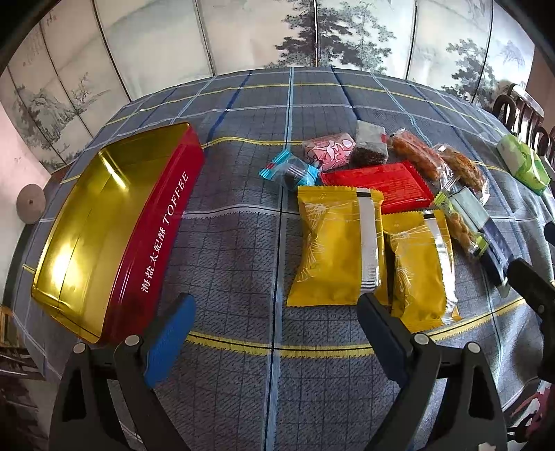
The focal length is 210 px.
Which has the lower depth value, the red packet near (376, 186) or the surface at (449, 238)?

the surface at (449, 238)

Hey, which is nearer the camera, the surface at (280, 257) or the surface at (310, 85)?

the surface at (280, 257)

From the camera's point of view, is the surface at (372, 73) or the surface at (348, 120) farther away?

the surface at (372, 73)

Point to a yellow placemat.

not in frame

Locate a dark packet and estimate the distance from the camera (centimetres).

(370, 144), 19.1cm

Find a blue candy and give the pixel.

(290, 172)

